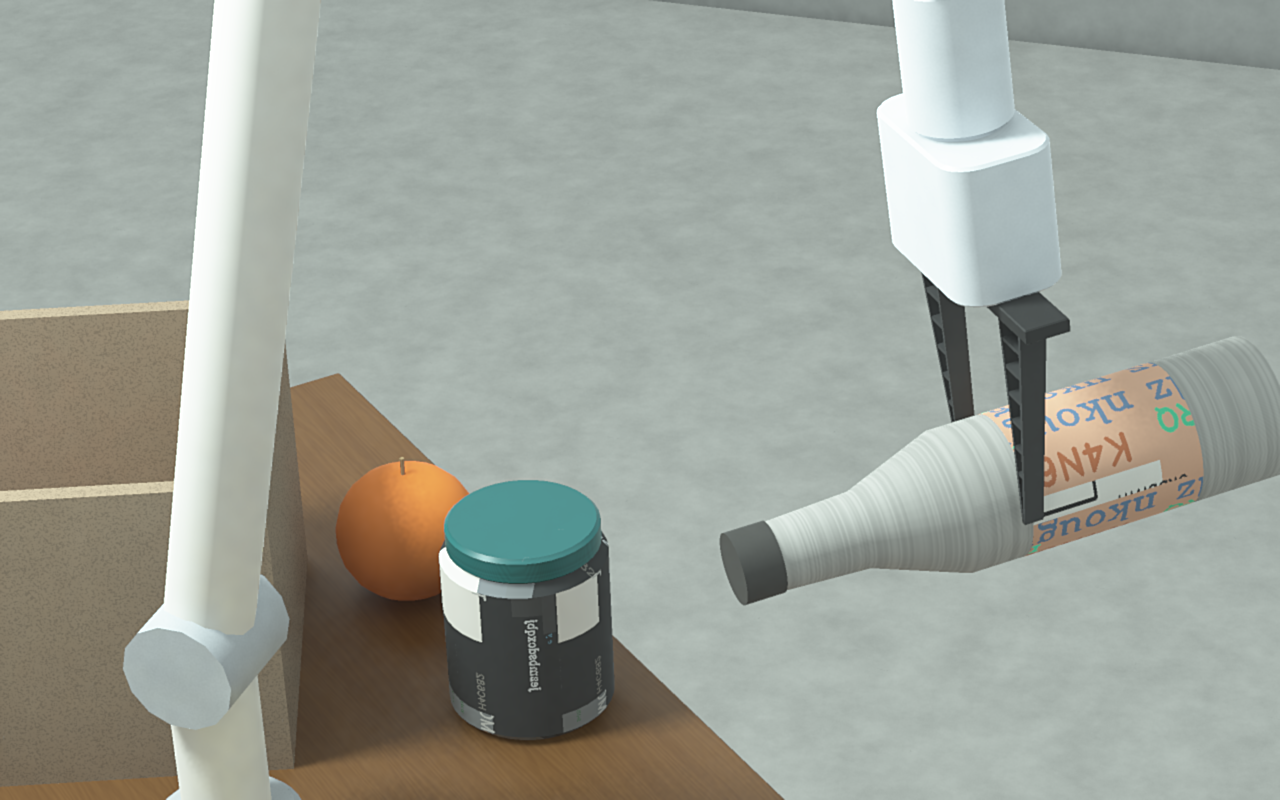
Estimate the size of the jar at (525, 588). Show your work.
Actual size ≈ 13.4 cm
Endpoints: (519, 480), (534, 739)
Apparent size = √((534 - 519)² + (739 - 480)²) = 259 px
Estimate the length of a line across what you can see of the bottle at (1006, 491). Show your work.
Actual size ≈ 5.9 cm
Endpoints: (982, 413), (1026, 555)
Apparent size = √((1026 - 982)² + (555 - 413)²) = 149 px
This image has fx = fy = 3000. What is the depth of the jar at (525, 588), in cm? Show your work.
Depth = focal length × actual size / apparent size = 3000 × 13.4 / 259 = 155.2 cm
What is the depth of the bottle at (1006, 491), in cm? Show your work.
Depth = focal length × actual size / apparent size = 3000 × 5.9 / 149 = 118.8 cm
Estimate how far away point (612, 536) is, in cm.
339.5
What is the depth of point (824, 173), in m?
4.200
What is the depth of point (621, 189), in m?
4.175
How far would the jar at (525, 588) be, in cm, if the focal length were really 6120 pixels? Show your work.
Depth = focal length × actual size / apparent size = 6120 × 13.4 / 259 = 316.6 cm
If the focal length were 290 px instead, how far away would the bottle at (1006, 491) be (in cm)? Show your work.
Depth = focal length × actual size / apparent size = 290 × 5.9 / 149 = 11.5 cm
